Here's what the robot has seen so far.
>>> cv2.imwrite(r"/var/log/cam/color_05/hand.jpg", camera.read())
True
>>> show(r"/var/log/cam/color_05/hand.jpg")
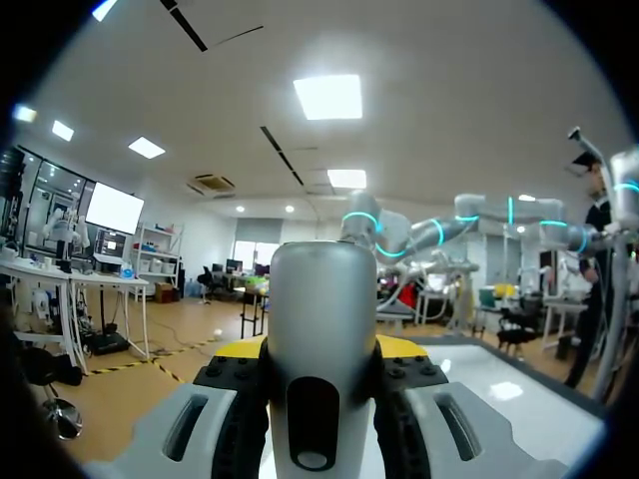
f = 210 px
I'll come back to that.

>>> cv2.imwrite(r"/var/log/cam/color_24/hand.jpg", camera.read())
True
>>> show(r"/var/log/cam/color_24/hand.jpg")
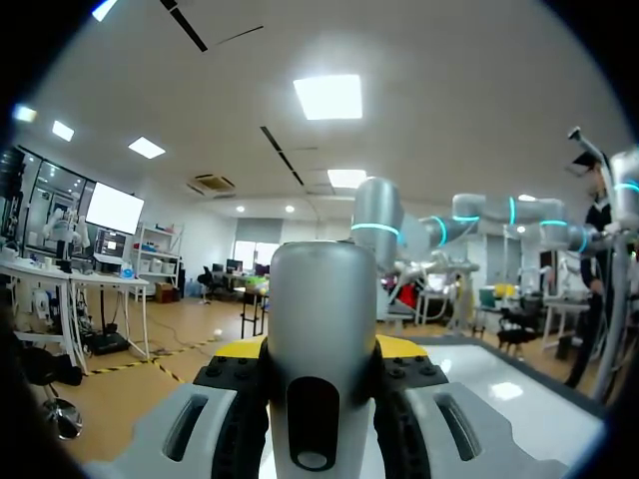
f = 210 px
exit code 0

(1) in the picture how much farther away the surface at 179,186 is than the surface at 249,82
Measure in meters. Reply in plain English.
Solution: Around 2.40 m deeper.
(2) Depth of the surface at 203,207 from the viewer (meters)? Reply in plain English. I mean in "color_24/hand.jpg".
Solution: Somewhere near 4.84 m.
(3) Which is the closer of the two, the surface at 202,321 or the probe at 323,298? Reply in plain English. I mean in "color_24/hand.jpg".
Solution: the probe at 323,298
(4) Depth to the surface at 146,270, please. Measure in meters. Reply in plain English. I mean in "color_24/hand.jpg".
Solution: Roughly 3.07 m.
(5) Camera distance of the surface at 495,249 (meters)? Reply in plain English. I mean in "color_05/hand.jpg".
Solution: Roughly 4.19 m from the viewpoint.
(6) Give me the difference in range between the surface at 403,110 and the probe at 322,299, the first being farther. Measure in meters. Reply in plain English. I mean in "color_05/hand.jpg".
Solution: Around 1.65 m, I think.
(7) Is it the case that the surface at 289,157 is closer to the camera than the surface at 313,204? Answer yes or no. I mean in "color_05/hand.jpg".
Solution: Yes.
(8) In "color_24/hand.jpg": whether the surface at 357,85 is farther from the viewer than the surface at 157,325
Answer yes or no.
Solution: No.
